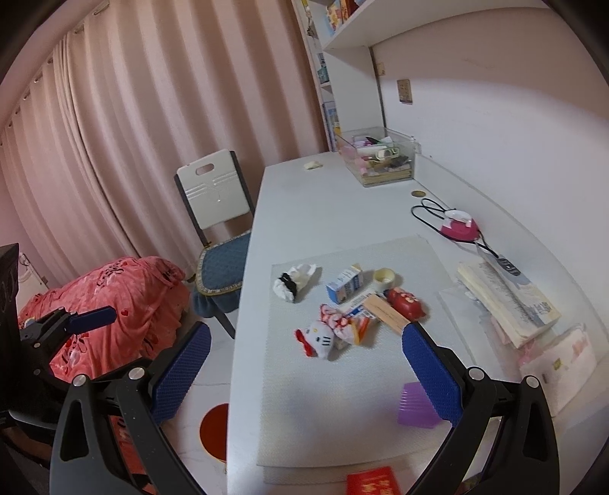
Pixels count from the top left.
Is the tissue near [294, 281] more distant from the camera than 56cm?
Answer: No.
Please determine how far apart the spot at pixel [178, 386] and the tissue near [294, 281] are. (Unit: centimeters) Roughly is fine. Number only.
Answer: 35
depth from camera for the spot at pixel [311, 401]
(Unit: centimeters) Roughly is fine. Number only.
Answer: 27
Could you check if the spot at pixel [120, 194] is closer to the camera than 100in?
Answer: Yes.
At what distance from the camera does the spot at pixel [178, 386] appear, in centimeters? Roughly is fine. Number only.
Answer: 8
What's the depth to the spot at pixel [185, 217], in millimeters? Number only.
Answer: 1364
